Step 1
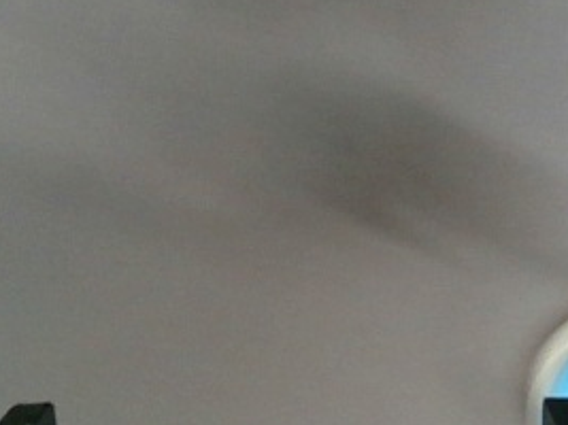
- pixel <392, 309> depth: 25.1 centimetres
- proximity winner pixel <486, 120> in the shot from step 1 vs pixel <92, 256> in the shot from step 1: pixel <486, 120> in the shot from step 1
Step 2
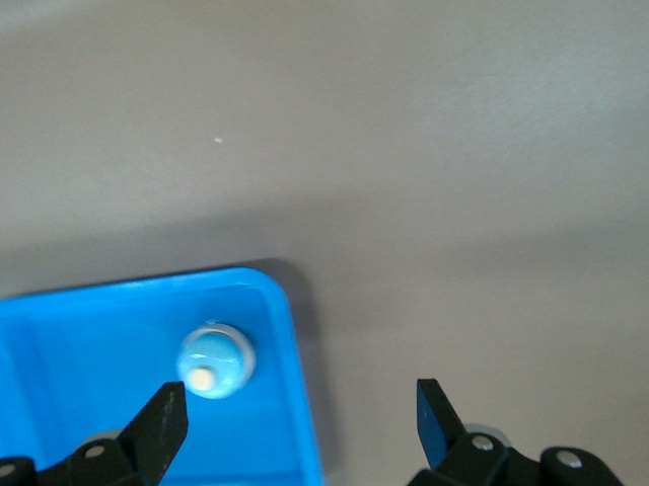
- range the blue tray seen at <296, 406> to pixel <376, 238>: 15.7 centimetres
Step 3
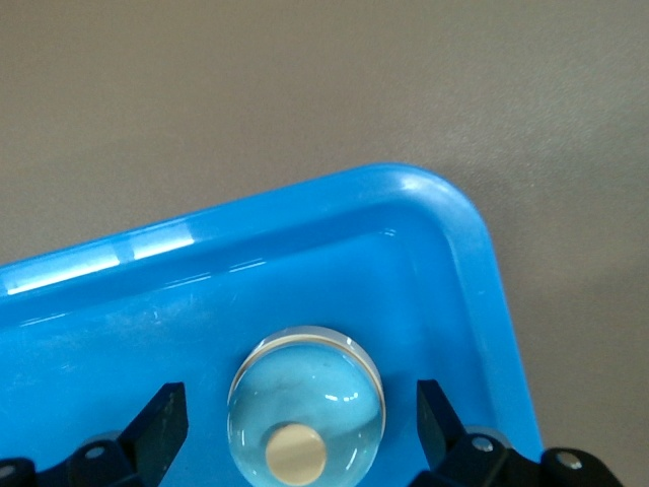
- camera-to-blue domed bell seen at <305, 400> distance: 13.3 centimetres
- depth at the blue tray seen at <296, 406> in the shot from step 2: 32.9 centimetres
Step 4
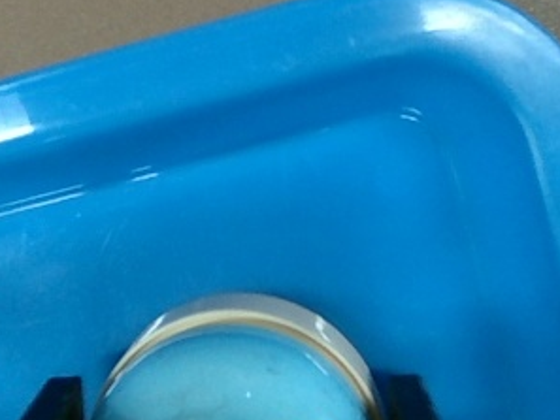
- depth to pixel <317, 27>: 12.6 centimetres
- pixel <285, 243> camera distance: 16.1 centimetres
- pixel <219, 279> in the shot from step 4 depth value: 16.3 centimetres
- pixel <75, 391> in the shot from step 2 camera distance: 39.3 centimetres
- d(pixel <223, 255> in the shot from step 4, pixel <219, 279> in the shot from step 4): 0.6 centimetres
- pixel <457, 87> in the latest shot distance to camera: 13.2 centimetres
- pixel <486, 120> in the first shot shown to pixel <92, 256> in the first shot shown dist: 13.3 centimetres
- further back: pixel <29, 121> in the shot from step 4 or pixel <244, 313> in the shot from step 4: pixel <244, 313> in the shot from step 4
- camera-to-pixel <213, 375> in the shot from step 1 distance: 27.4 centimetres
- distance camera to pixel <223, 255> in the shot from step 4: 16.2 centimetres
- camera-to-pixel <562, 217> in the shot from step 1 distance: 22.9 centimetres
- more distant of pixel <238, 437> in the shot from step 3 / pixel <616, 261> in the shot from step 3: pixel <616, 261> in the shot from step 3
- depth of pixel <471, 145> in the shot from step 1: 23.0 centimetres
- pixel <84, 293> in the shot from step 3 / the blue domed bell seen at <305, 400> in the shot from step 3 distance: 10.0 centimetres
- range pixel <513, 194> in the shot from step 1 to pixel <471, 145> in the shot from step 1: 1.8 centimetres
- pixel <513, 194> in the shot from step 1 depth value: 23.1 centimetres
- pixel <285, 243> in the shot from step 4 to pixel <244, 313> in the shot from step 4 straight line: 1.8 centimetres
